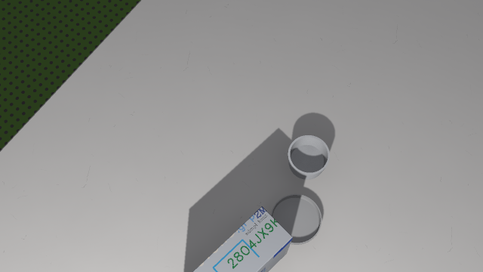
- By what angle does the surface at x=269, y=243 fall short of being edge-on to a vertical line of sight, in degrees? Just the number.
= 90
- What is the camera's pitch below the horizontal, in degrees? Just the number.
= 69
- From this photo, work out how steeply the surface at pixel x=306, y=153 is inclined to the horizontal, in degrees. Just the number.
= 0
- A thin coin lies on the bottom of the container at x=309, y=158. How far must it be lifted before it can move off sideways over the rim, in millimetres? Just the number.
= 19
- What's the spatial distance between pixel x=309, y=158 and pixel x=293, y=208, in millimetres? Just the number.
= 58
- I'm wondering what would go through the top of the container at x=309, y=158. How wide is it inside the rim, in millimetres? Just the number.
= 40
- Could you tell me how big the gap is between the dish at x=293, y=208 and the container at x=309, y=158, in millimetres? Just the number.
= 19
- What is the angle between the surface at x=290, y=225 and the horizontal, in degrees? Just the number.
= 0
